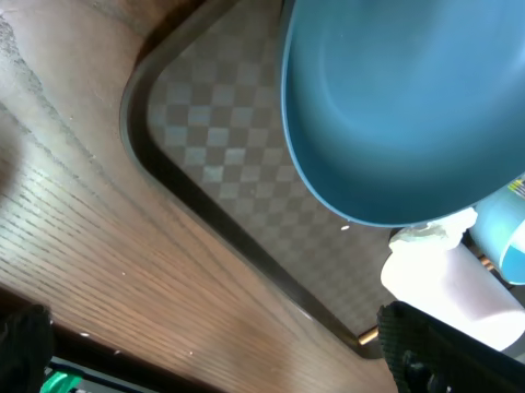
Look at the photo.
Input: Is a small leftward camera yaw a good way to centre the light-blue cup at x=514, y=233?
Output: No.
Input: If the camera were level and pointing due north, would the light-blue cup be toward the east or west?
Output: East.
